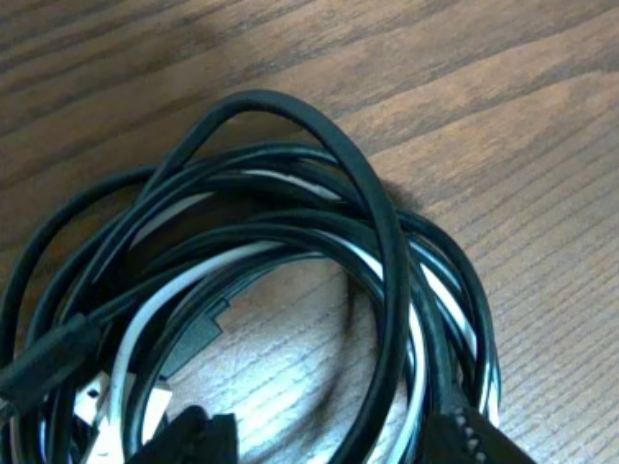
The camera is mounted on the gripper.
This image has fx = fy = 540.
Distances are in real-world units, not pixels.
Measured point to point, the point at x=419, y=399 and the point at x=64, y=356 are 8.4 centimeters apart.
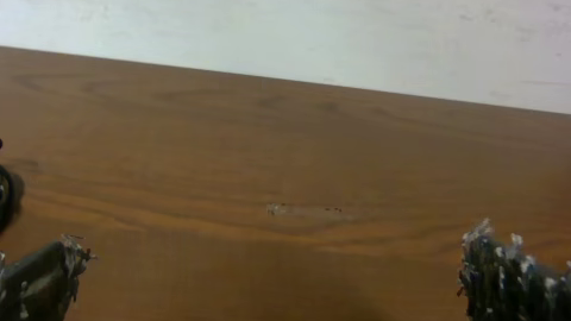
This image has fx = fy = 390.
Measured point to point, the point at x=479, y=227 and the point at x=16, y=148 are 46.5 centimeters apart.
